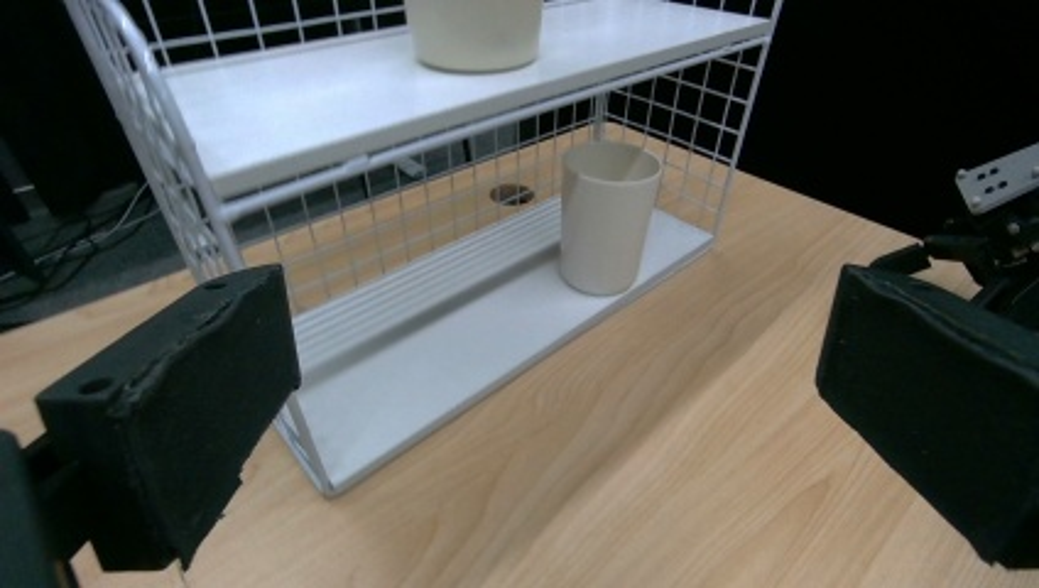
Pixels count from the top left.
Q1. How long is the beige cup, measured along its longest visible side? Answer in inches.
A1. 4.6 in.

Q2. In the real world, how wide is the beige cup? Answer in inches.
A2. 2.5 in.

